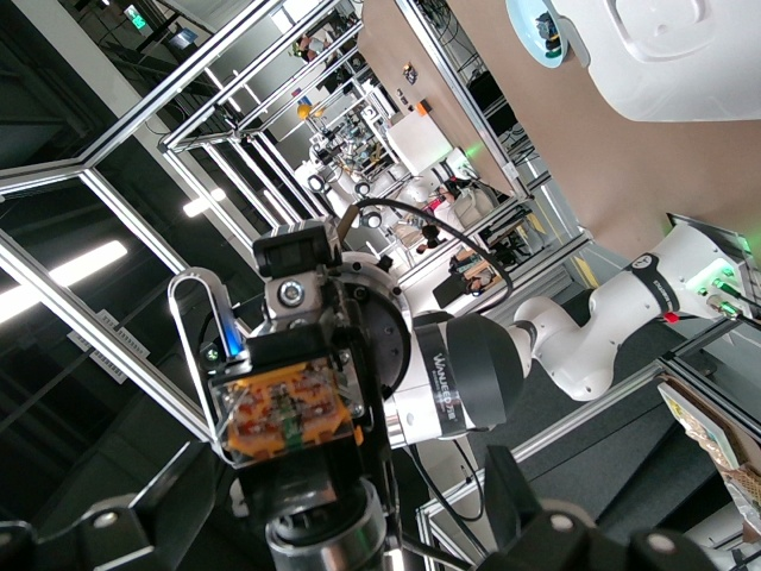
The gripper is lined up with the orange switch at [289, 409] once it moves 13mm left and 35mm up.
